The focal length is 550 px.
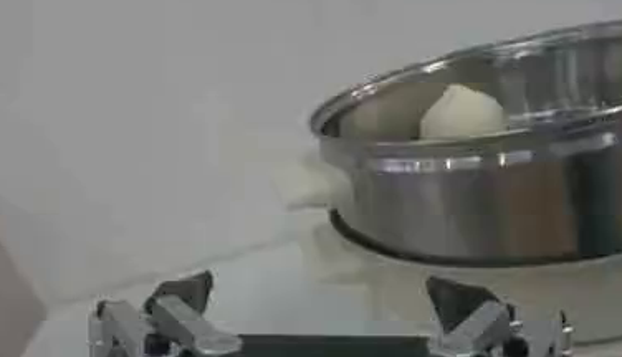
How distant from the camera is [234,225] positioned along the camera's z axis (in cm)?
75.0

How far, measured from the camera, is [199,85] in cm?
68.7

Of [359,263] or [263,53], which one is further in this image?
[263,53]

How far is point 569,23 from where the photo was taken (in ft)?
2.309

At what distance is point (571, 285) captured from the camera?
28.4cm

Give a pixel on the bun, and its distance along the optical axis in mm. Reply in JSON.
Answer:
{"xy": [462, 111], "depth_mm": 470}

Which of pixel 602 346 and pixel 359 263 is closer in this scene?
pixel 602 346

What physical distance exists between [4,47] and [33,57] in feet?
0.120

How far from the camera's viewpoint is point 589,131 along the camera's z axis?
250 mm

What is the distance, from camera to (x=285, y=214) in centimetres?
75.0

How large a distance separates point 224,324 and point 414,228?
364 mm

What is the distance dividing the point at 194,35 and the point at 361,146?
43.1 cm

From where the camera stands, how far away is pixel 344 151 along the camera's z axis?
32.2 cm

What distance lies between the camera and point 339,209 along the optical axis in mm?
374

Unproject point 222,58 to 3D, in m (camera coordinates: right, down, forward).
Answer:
(-0.112, -0.152, 0.680)

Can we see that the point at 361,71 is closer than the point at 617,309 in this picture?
No

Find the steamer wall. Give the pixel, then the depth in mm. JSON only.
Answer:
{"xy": [563, 177], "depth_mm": 258}

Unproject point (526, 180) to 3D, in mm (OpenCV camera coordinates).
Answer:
(102, 1, 262)

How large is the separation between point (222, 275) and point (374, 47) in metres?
0.355
